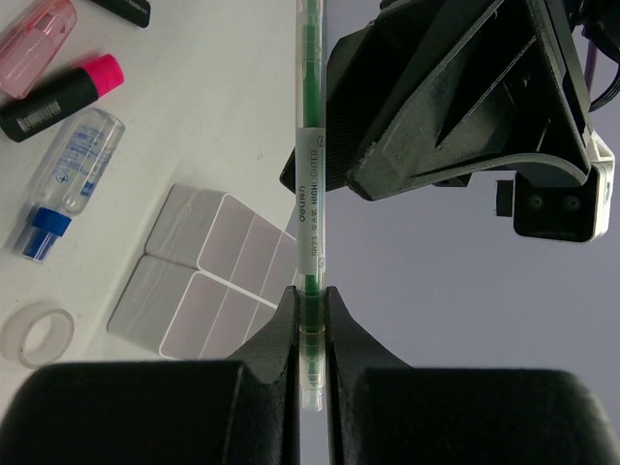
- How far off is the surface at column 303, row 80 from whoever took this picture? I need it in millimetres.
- 116 mm
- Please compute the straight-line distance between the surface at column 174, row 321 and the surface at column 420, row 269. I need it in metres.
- 0.533 m
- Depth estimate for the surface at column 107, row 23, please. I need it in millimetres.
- 318 mm
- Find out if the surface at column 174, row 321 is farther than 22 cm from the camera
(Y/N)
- Y
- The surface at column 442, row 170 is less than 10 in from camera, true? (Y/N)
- Y
